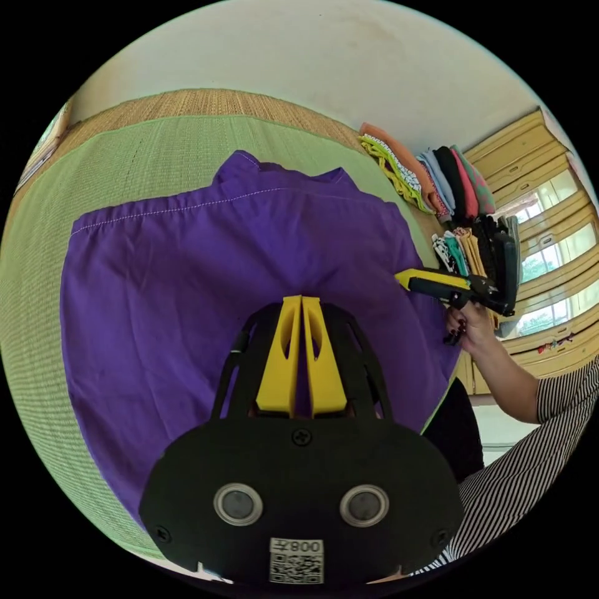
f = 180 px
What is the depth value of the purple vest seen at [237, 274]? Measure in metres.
Depth: 0.172 metres.
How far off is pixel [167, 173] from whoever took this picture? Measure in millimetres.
Looks like 167 millimetres.
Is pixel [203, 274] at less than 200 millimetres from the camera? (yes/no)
Yes
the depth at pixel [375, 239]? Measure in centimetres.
27.6 centimetres, roughly.
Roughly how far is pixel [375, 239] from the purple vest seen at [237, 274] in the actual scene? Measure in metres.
I get 0.234 metres.
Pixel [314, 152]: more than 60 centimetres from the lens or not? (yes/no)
No
